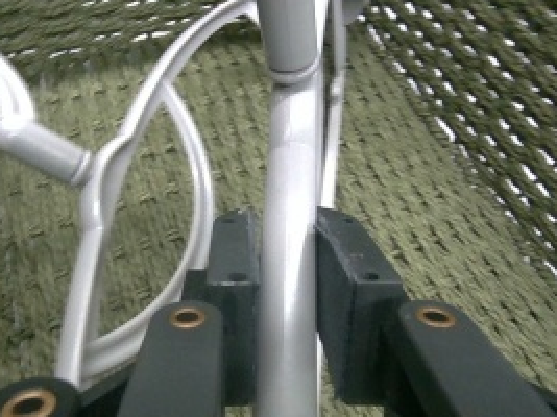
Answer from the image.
camera range to the surface at column 343, row 301	81 mm
distance from camera to the surface at column 67, row 278	199 mm
the surface at column 343, row 301 to the surface at column 113, row 107 dist	215 mm
nearer the camera, the surface at column 382, row 80 or the surface at column 113, row 107	the surface at column 113, row 107
real distance the surface at column 382, row 80 to the surface at column 230, row 107	102 mm
